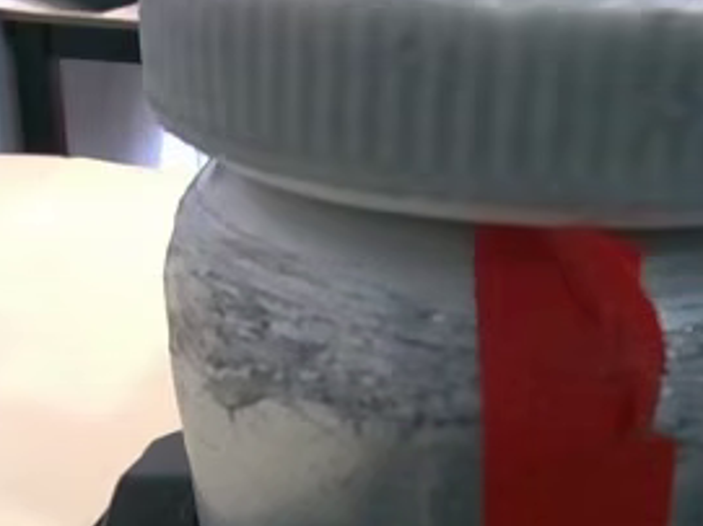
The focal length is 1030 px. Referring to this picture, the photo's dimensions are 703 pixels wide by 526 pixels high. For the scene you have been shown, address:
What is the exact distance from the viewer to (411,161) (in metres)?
0.054

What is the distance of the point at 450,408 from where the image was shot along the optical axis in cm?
5.5

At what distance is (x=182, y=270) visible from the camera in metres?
0.064

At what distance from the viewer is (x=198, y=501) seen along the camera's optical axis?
69 mm

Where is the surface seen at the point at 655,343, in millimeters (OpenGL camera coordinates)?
(16, -4, -54)

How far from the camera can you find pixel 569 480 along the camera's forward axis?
0.055 metres

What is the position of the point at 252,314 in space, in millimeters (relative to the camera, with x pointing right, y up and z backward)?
(-6, -3, -59)

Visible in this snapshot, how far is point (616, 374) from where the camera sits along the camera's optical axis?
5.4cm

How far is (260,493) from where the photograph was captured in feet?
0.200

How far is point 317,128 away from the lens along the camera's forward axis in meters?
0.055

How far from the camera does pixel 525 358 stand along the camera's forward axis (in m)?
0.054

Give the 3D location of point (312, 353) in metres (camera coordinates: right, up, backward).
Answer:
(-0.002, -0.005, -0.057)
